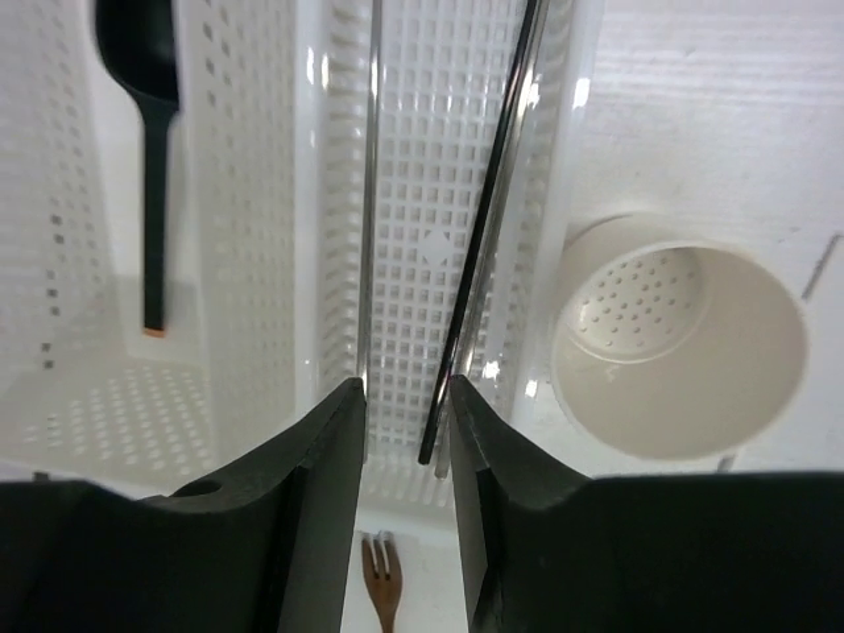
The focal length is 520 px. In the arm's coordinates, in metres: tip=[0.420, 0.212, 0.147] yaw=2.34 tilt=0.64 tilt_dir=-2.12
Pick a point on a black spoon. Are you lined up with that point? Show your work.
Black spoon: pixel (136, 38)
Going straight down, the gripper lands at: (454, 304)
Offset right in the picture: about -0.113 m
Offset up in the picture: about 0.109 m
Picture right, in the arm's axes = (cos(yaw), sin(yaw)) = (cos(2.34), sin(2.34)) = (-0.696, 0.718)
Picture up, in the arm's axes = (-sin(yaw), cos(yaw)) = (-0.718, -0.696)
Move = offset right * picture right + offset up * picture up = -0.113 * (-0.696, 0.718) + 0.109 * (-0.718, -0.696) = (0.000, -0.157) m
Target = tip + move = (0.420, 0.212) + (0.000, -0.157) = (0.420, 0.055) m
Length of the move = sqrt(0.000^2 + (-0.157)^2) = 0.157 m
Lined up (within 0.02 m)? 0.157 >= 0.02, so no
